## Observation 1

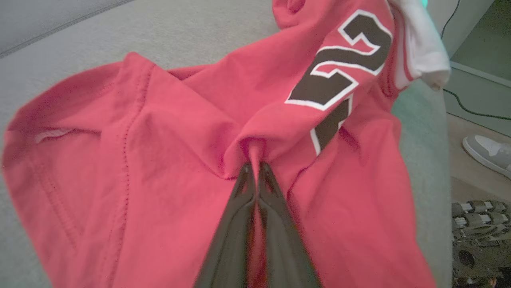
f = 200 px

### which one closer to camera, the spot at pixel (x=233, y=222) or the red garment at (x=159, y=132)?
The spot at pixel (x=233, y=222) is in front.

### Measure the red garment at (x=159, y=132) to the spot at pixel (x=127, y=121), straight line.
Around 2.1 centimetres, point to point.

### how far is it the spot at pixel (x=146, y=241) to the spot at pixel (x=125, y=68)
Around 10.4 centimetres, point to point.

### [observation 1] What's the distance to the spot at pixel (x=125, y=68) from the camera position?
It's about 12.0 centimetres away.

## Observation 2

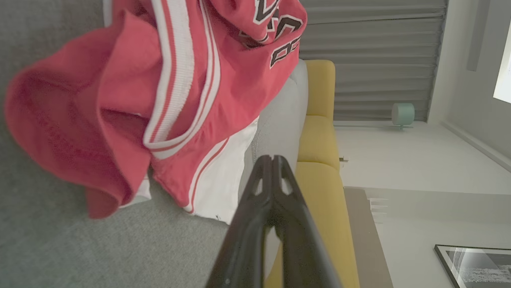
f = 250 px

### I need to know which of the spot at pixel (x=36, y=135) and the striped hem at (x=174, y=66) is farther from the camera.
The striped hem at (x=174, y=66) is the more distant one.

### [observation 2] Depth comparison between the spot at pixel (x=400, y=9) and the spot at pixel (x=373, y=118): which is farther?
I'd go with the spot at pixel (x=373, y=118).

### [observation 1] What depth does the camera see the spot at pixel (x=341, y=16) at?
About 11.7 centimetres from the camera.

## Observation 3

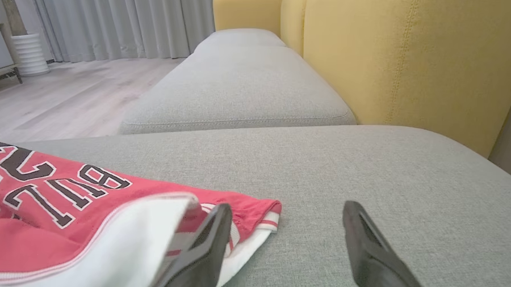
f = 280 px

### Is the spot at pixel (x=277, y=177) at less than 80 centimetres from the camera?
yes

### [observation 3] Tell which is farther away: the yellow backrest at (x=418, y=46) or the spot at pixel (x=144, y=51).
The spot at pixel (x=144, y=51) is further.

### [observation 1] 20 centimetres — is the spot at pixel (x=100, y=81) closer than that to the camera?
yes

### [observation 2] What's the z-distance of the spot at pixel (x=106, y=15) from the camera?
12.6 centimetres.

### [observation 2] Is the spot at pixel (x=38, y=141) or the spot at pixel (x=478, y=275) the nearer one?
the spot at pixel (x=38, y=141)

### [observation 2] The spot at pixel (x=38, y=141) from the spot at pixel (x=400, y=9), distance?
Approximately 392.3 centimetres.

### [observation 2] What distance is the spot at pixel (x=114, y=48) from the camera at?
8.9 centimetres, roughly.

